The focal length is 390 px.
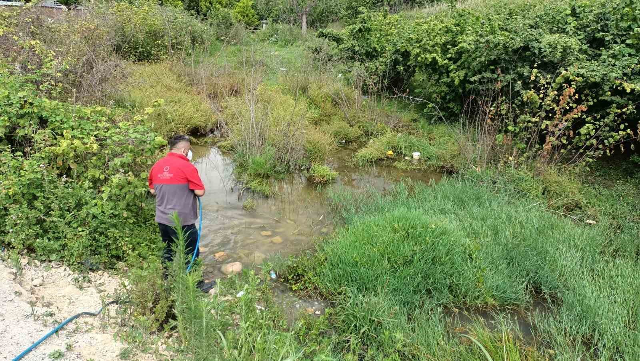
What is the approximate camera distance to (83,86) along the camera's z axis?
6.61 m

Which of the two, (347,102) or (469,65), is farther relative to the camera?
(347,102)

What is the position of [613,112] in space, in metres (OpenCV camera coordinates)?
(4.37, -1.01, 5.84)

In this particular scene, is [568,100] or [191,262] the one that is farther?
[568,100]

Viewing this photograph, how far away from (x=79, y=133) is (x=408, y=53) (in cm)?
776

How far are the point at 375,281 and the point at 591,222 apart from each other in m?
3.36

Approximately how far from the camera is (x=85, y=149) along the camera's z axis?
170 inches

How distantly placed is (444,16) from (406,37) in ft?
3.62

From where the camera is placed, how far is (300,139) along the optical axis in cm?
745

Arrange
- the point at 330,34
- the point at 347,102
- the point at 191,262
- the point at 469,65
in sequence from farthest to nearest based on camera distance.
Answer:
the point at 330,34, the point at 347,102, the point at 469,65, the point at 191,262

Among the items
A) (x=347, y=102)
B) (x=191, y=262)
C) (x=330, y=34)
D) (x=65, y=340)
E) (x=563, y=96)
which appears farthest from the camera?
(x=330, y=34)

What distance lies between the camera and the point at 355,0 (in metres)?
17.5

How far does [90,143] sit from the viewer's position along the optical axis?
4320mm

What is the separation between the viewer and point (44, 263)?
3.81 m

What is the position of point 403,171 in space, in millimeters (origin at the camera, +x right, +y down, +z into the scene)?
(1631, -185, 7695)

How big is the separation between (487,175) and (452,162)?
1.15 m

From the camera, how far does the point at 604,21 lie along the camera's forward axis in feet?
21.5

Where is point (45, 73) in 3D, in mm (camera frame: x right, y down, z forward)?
(-3908, -1529, 5574)

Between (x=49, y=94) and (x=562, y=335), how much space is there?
7148mm

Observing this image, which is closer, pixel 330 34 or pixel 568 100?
pixel 568 100

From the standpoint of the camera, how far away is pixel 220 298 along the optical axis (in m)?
3.69

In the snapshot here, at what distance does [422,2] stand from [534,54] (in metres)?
12.3

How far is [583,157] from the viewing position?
5.92m
